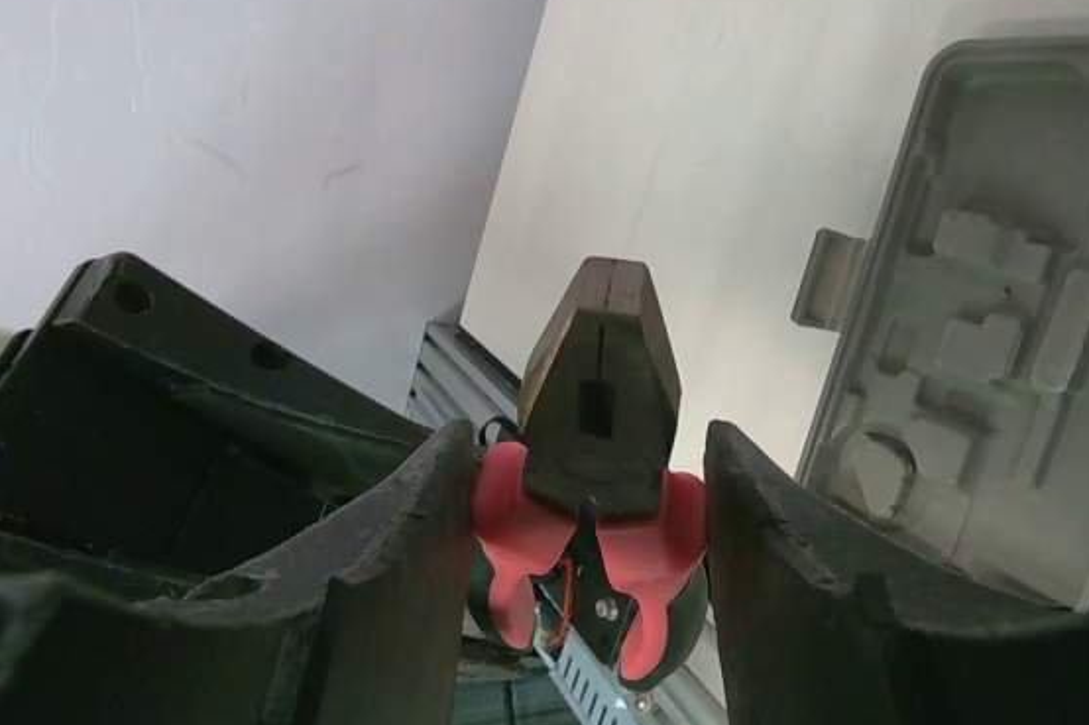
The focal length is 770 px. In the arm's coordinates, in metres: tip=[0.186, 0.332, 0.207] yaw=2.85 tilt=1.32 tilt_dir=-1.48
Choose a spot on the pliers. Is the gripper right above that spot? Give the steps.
Pliers: pixel (647, 557)
Where the gripper would land: (1066, 467)
Gap right in the image ≈ 0.006 m, after correcting for the viewing angle (in raw pixels, the point is left of the landing spot)
Gap up in the image ≈ -0.023 m
Image right, in the arm's axes = (cos(yaw), sin(yaw)) = (cos(2.85), sin(2.85)) = (-0.958, 0.287)
Image up, in the arm's axes = (-sin(yaw), cos(yaw)) = (-0.287, -0.958)
Move = gap right × image right + gap up × image up = 0.006 × (-0.958, 0.287) + (-0.023) × (-0.287, -0.958) = (0.001, 0.024) m
Target = tip + move = (0.186, 0.332) + (0.001, 0.024) = (0.187, 0.356) m
Length of the move = √(0.001² + 0.024²) = 0.024 m
Lined up (within 0.02 m)? 0.024 ≥ 0.02, so no
